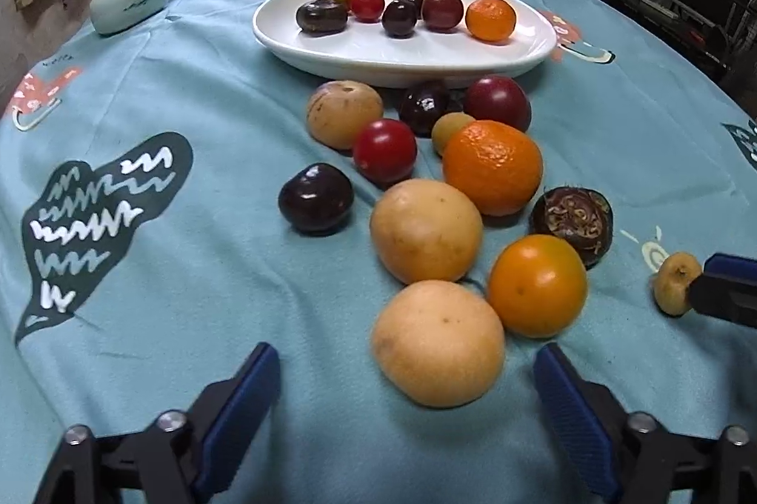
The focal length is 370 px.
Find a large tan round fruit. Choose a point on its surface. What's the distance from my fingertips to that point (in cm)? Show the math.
Where the fingertips would meet: pixel (405, 342), depth ~ 13.1 cm
Large tan round fruit: pixel (437, 337), depth ~ 11.1 cm
Forward = object depth - fingertip depth = 11.1 - 13.1 = -2.0 cm
Right of the fingertips ~ 1.0 cm
Down from the fingertips ~ -0.7 cm
Distance = sqrt(forward**2 + right**2 + down**2) = sqrt((-2.0)**2 + 1.0**2 + (-0.7)**2) = 2.3 cm
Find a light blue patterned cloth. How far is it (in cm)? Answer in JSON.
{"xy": [111, 255], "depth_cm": 14.9}
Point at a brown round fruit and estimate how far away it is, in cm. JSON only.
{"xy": [343, 108], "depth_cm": 17.7}
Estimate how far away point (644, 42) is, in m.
0.353
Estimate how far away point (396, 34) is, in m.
0.278
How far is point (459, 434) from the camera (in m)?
0.115
